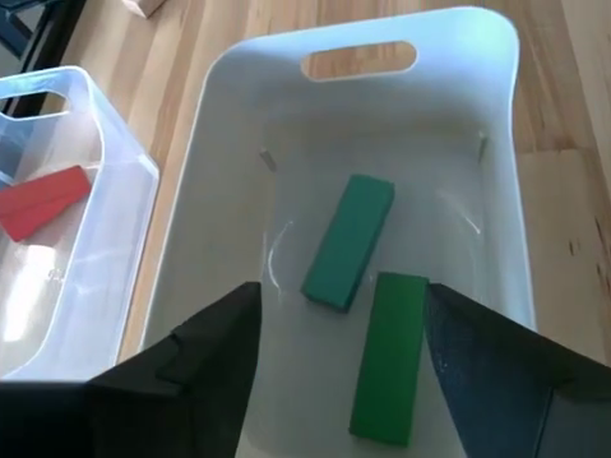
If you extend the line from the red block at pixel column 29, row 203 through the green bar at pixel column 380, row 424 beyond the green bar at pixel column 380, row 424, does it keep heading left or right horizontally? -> right
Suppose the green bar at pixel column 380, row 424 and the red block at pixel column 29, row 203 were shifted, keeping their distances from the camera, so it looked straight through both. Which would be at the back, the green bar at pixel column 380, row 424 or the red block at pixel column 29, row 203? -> the red block
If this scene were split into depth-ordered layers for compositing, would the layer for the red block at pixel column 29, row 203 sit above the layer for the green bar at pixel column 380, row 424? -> no
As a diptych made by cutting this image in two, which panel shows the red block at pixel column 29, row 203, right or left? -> left
